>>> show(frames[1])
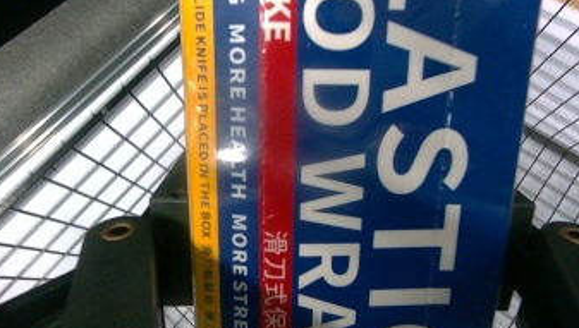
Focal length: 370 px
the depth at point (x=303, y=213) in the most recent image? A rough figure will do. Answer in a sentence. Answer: Seen from the camera, point (x=303, y=213) in the most recent image lies at a depth of 2 in.
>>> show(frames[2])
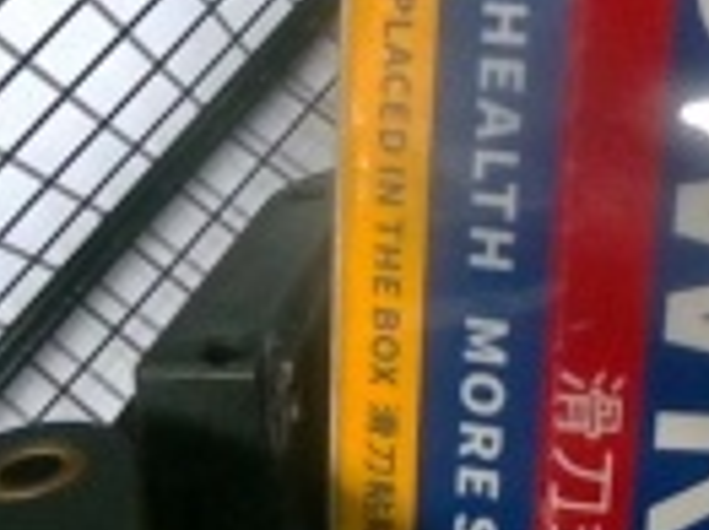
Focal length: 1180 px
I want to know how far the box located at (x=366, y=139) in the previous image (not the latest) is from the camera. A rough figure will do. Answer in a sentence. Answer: The distance between the lens and the box located at (x=366, y=139) in the previous image (not the latest) is 2 in.
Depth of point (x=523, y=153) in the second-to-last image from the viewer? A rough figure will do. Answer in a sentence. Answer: The range from the camera to point (x=523, y=153) in the second-to-last image is 10 in.
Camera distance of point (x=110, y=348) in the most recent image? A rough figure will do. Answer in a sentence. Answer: The estimated depth of point (x=110, y=348) in the most recent image from the camera is 8 in.
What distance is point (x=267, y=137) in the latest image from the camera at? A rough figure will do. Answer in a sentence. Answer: Point (x=267, y=137) in the latest image appears at a camera distance of 8 in.
